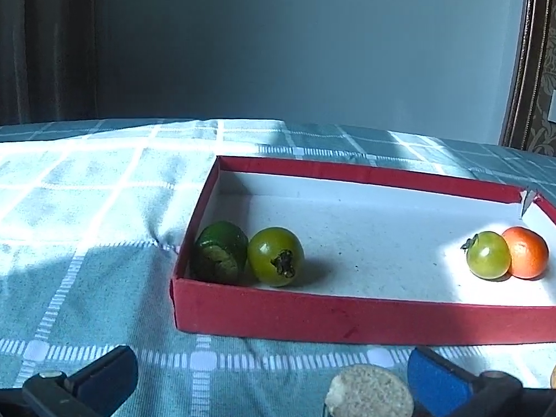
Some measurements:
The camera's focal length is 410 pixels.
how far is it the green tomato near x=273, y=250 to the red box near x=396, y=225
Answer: 14.6 cm.
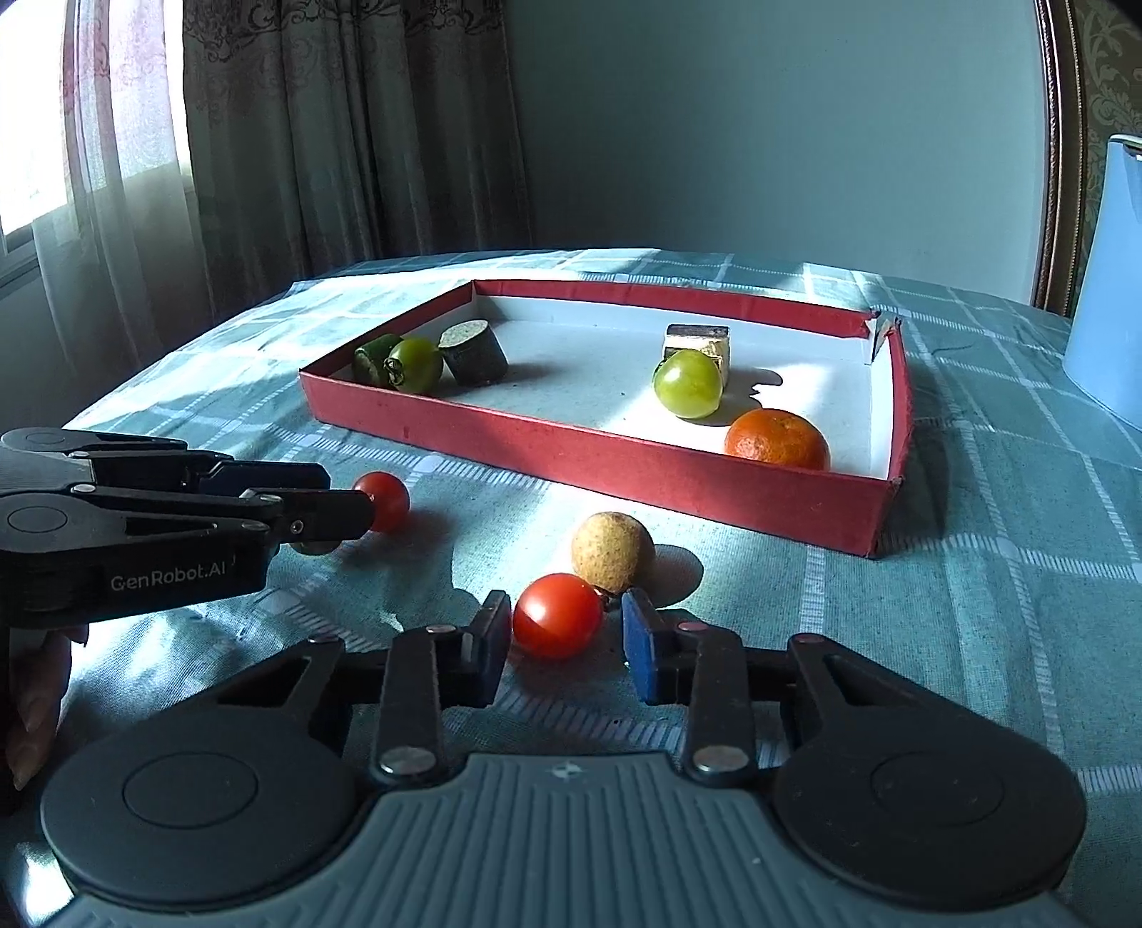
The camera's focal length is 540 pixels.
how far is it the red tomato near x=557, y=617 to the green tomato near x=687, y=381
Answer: 15.5 cm.
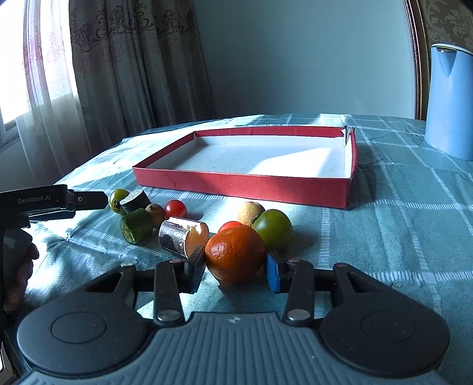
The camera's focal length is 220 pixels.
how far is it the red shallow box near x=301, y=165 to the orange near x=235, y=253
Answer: 22.8 cm.
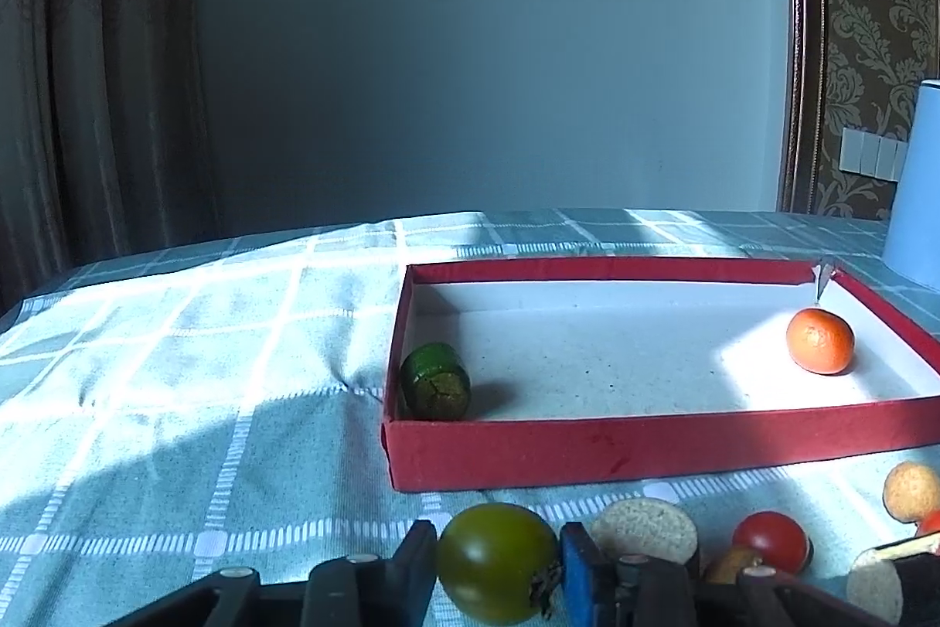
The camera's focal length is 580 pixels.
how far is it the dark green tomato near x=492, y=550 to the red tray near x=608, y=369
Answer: 19.1 cm.
